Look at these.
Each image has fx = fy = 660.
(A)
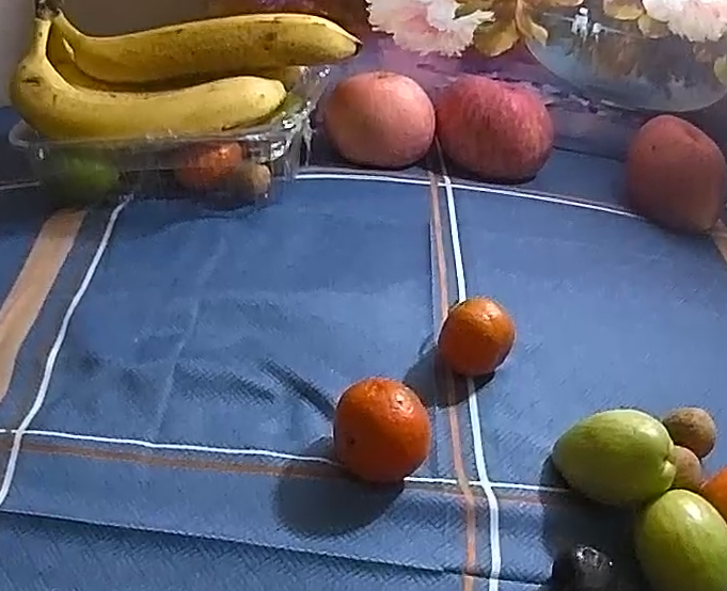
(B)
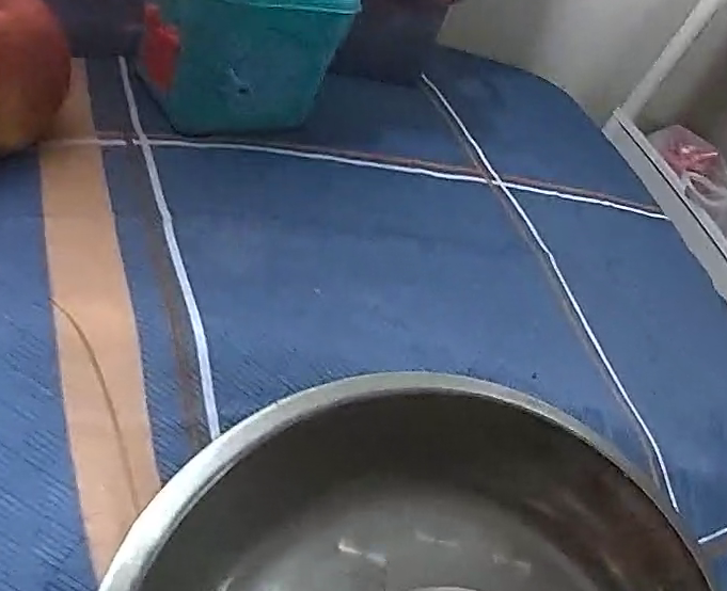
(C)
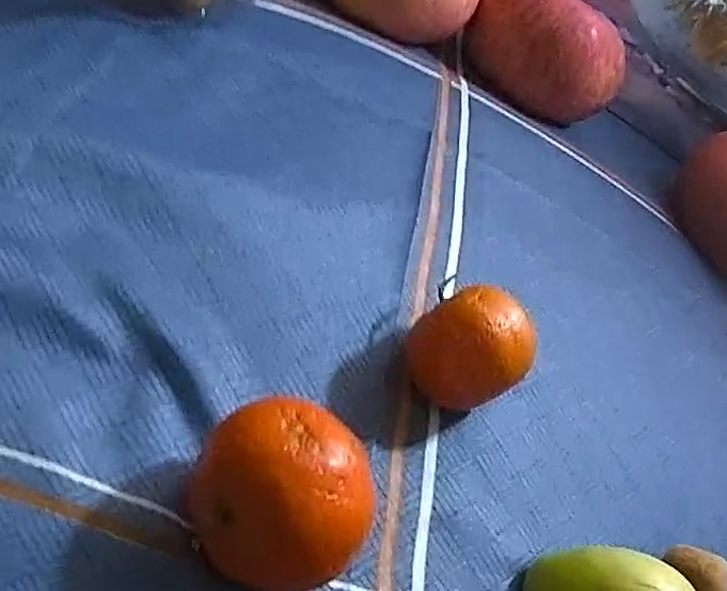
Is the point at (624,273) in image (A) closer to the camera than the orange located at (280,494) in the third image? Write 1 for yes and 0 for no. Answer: 0
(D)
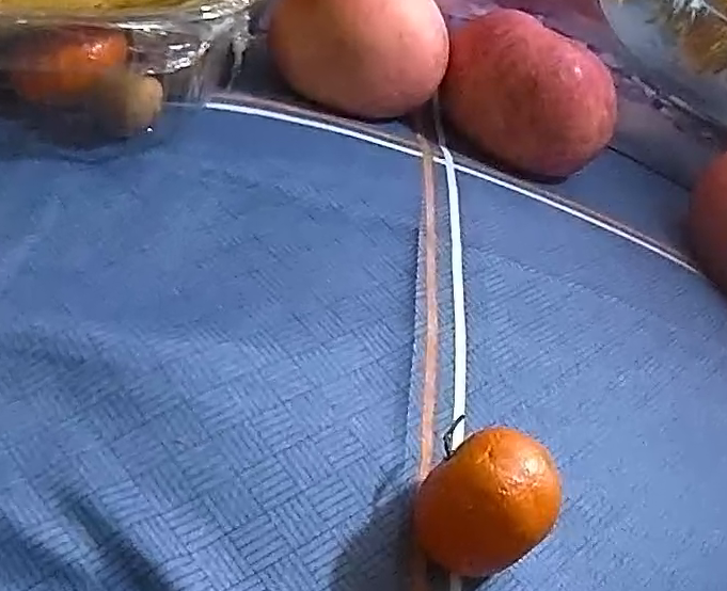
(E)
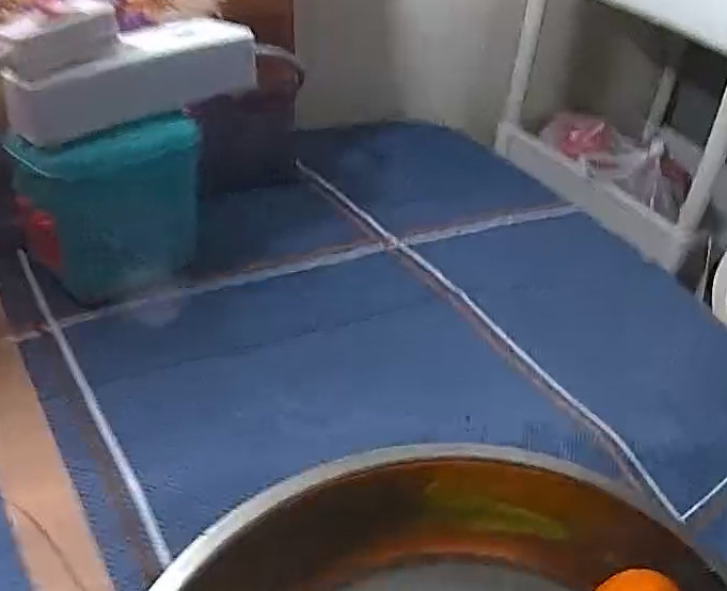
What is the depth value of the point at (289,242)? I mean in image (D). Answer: 20.8 cm
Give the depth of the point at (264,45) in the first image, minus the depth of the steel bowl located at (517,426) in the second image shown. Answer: 17.1 cm
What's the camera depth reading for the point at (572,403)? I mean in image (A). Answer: 29.8 cm
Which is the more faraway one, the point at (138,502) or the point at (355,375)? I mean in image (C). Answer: The point at (355,375)
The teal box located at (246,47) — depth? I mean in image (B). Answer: 27.2 cm
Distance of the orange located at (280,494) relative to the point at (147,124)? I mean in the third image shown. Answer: 13.5 cm
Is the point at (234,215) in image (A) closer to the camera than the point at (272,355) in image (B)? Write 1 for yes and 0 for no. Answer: 0
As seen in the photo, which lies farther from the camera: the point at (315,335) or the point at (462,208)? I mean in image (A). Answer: The point at (462,208)
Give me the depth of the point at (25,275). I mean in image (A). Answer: 34.7 cm
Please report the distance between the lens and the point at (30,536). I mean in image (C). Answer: 11.6 cm
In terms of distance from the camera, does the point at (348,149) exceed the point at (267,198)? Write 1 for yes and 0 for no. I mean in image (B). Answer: 1
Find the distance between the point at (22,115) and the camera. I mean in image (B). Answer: 23.1 cm
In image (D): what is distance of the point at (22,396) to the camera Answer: 14.5 cm
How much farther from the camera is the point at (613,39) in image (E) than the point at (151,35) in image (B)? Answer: 41.3 cm
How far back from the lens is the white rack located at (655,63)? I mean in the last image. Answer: 76.1 cm
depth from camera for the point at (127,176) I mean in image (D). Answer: 20.9 cm
